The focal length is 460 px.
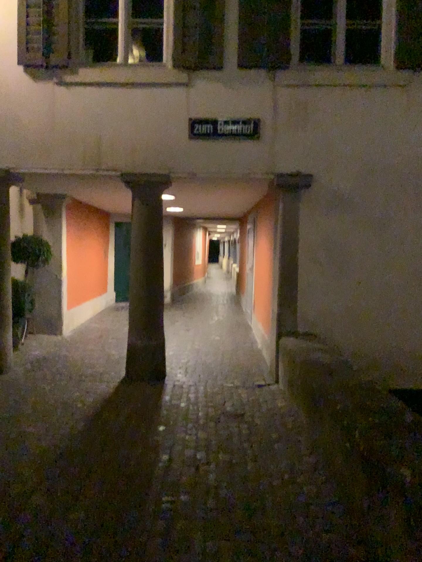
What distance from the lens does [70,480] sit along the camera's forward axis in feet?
9.81

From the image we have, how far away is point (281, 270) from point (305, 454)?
2.08 meters

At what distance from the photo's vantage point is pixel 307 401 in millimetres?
3520

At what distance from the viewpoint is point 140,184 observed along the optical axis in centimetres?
494

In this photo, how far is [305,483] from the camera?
3.06 m

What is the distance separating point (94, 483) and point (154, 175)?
3093mm

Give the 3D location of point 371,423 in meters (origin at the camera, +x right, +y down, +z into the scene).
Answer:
(0.91, 0.84, 2.61)

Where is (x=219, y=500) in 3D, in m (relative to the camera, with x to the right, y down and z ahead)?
(0.06, 1.38, 2.82)

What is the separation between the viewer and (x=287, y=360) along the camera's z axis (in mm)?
4672

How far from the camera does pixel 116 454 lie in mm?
3365

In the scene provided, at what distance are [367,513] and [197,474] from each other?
1.14 metres

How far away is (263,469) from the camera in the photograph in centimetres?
323

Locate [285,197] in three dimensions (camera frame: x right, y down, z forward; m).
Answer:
(0.80, -0.82, 4.92)

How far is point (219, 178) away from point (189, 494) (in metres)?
3.21

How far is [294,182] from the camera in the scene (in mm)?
4914

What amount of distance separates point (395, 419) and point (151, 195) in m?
3.35

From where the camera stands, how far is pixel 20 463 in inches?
124
